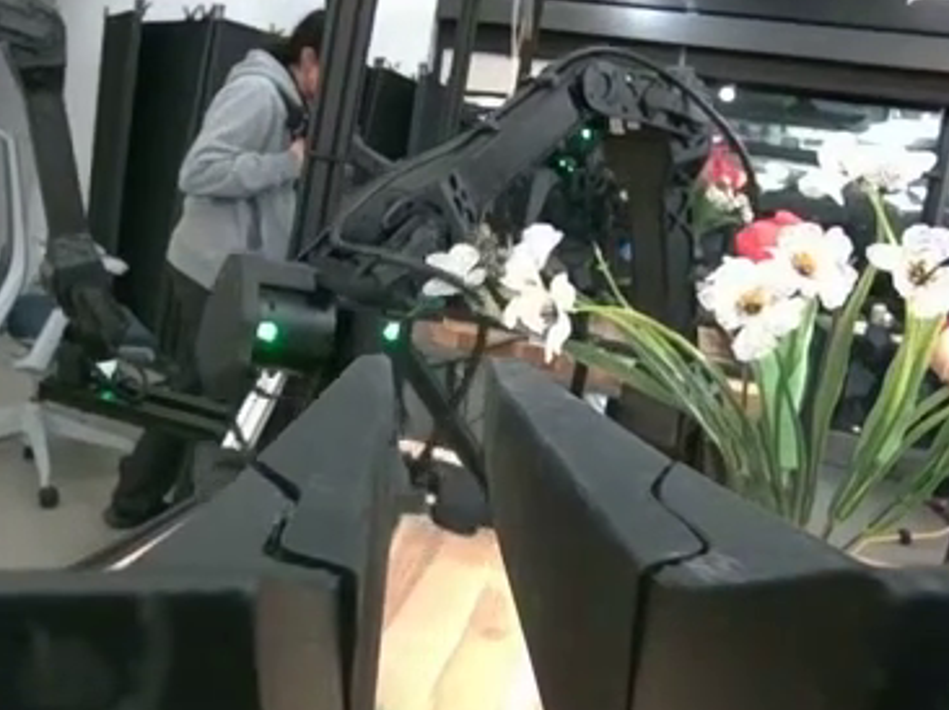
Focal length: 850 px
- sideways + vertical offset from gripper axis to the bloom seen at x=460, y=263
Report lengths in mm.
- Right: 40 mm; down: 129 mm
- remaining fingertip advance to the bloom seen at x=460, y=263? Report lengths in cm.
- 38.4 cm
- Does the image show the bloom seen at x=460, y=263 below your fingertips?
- No
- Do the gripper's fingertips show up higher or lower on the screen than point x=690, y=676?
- Higher
